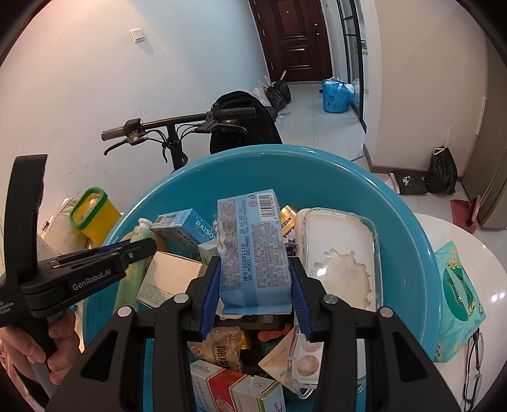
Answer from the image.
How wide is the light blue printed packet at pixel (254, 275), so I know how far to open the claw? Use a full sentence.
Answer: The light blue printed packet at pixel (254, 275) is approximately 3.7 cm in width.
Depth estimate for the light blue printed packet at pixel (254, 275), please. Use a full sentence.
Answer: Along the camera's viewing axis, the light blue printed packet at pixel (254, 275) is 9.9 cm out.
